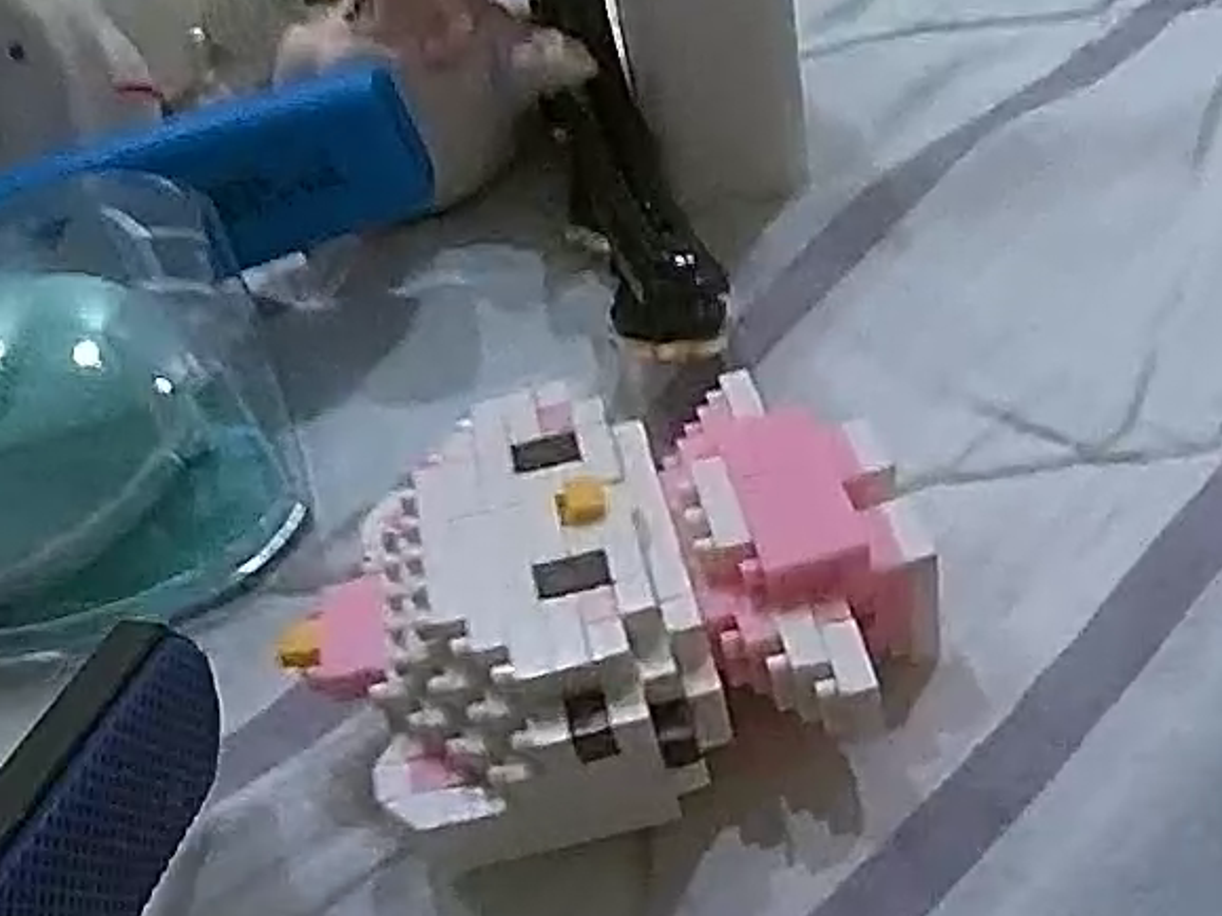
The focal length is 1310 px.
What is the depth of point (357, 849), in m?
0.108
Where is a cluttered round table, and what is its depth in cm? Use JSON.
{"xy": [1199, 5], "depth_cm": 20.5}
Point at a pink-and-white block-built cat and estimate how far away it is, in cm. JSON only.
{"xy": [627, 577], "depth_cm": 10.4}
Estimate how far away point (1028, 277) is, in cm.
15.7
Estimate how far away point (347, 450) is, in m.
0.150
